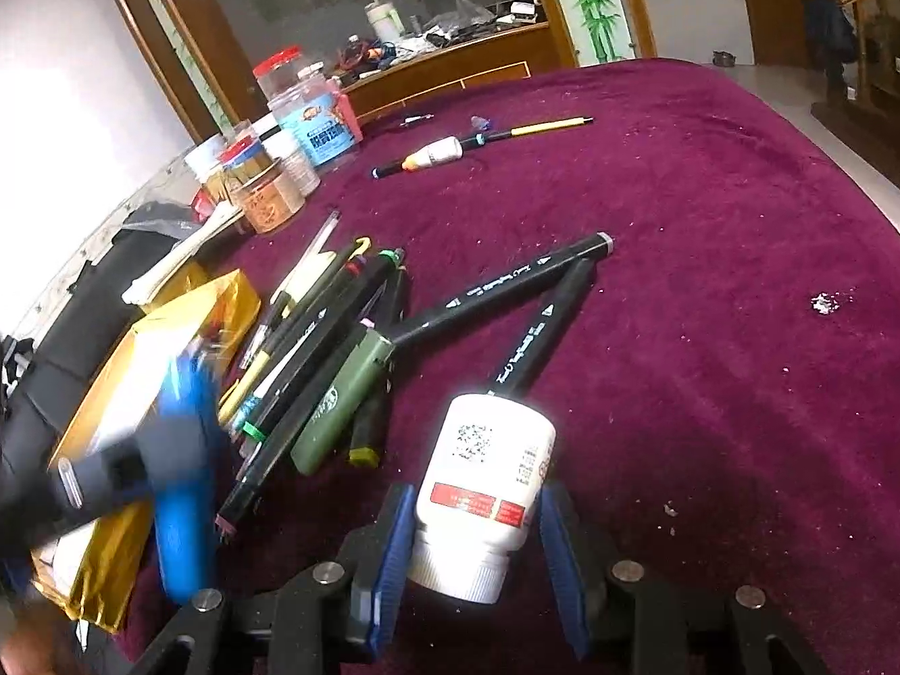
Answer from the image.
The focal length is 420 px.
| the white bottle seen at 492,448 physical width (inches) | 1.2 |
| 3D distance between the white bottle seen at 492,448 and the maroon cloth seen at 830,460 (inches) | 5.2 |
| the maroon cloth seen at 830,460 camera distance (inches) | 4.5 |
